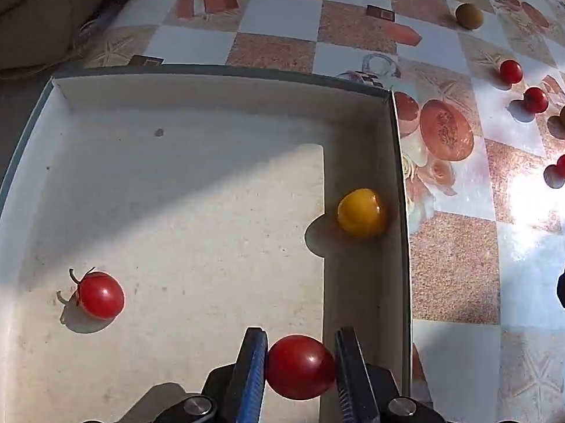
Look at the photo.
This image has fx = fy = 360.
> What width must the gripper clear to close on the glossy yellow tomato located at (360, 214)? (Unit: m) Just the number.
0.024
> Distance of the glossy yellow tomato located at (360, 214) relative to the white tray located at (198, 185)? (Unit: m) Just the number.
0.086
